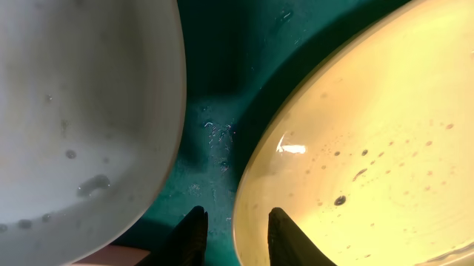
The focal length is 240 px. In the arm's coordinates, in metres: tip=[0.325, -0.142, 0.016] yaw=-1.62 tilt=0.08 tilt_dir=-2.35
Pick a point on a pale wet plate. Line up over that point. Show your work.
Pale wet plate: at (74, 111)
Spot straight below the gripper: (234, 194)
Error right in the image ≈ -0.057 m
Error up in the image ≈ 0.041 m
Image right, in the arm's axes = (cos(yaw), sin(yaw)) = (cos(-1.62), sin(-1.62)) = (-0.049, -0.999)
Image up, in the arm's axes = (-sin(yaw), cos(yaw)) = (0.999, -0.049)
Move = error right × image right + error up × image up = -0.057 × (-0.049, -0.999) + 0.041 × (0.999, -0.049) = (0.044, 0.055) m
Target = tip + move = (0.325, -0.142) + (0.044, 0.055) = (0.369, -0.087) m
Distance to move = √(0.044² + 0.055²) = 0.070 m
Lined up before moving (within 0.02 m)? 0.070 ≥ 0.02, so no
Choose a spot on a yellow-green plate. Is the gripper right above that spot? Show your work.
Yellow-green plate: at (370, 133)
Spot straight below the gripper: (234, 194)
Error right in the image ≈ 0.056 m
Error up in the image ≈ 0.029 m
Image right, in the arm's axes = (cos(yaw), sin(yaw)) = (cos(-1.62), sin(-1.62)) = (-0.049, -0.999)
Image up, in the arm's axes = (-sin(yaw), cos(yaw)) = (0.999, -0.049)
Move = error right × image right + error up × image up = 0.056 × (-0.049, -0.999) + 0.029 × (0.999, -0.049) = (0.026, -0.057) m
Target = tip + move = (0.325, -0.142) + (0.026, -0.057) = (0.351, -0.199) m
Distance to move = √(0.026² + (-0.057)²) = 0.063 m
Lined up (within 0.02 m)? 0.063 ≥ 0.02, so no
